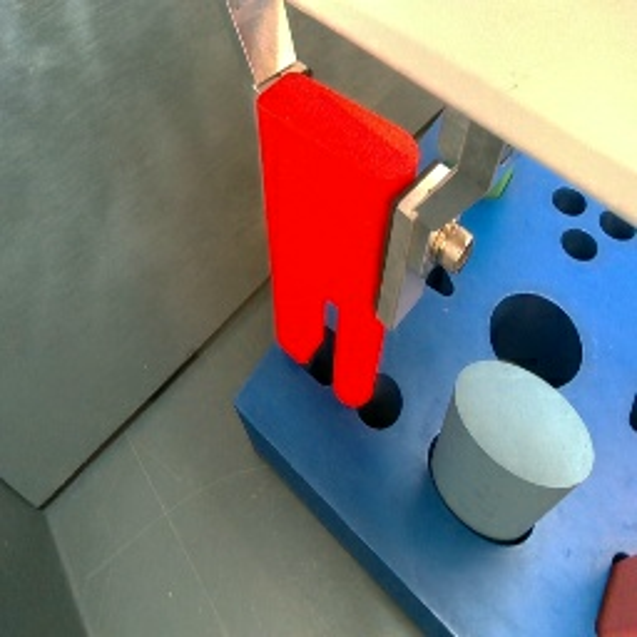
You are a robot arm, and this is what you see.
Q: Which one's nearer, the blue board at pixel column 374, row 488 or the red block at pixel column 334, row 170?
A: The red block.
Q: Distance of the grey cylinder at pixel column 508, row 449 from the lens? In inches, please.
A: ~4.8 inches.
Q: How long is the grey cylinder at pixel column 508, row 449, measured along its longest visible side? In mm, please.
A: ~54 millimeters.
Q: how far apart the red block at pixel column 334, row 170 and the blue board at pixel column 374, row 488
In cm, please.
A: ~10.7 centimeters.
